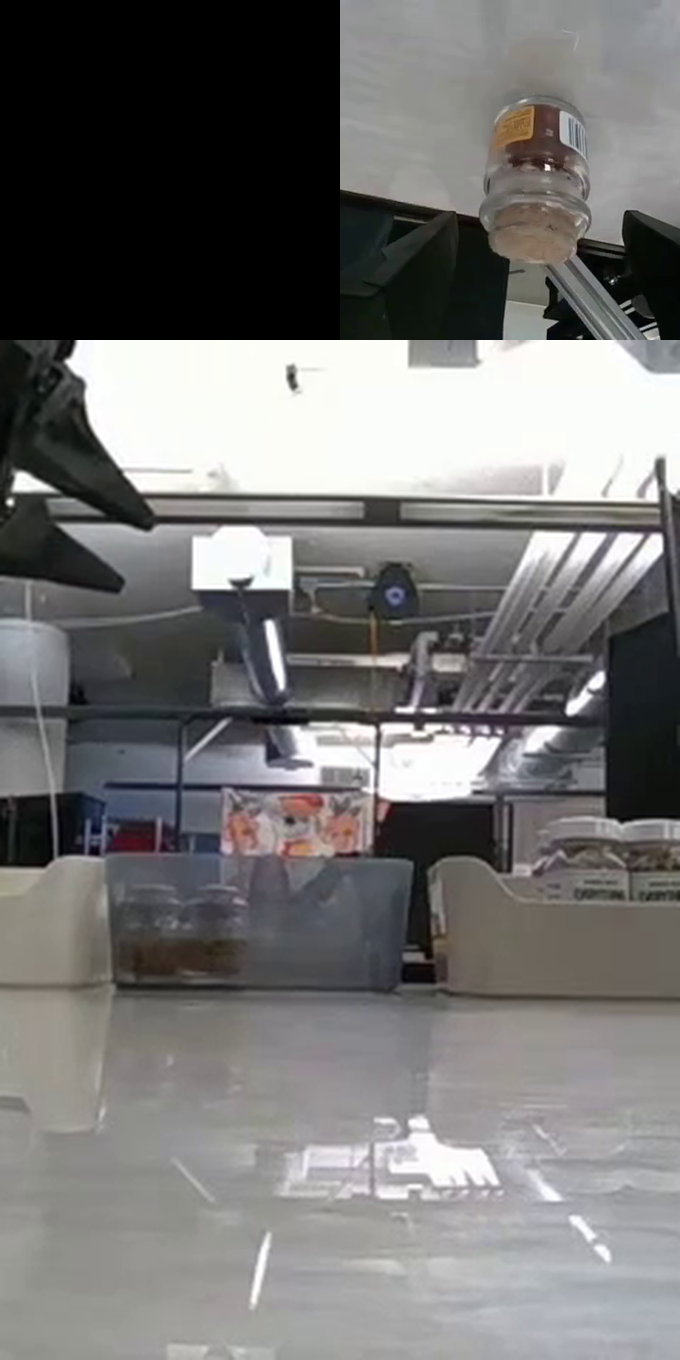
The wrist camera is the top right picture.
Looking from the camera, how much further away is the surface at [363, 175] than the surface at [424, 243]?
5.2 in.

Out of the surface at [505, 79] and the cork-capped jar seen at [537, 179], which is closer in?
The cork-capped jar seen at [537, 179].

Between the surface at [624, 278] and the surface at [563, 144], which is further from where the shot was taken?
The surface at [624, 278].

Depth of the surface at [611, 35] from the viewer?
4.5 in.

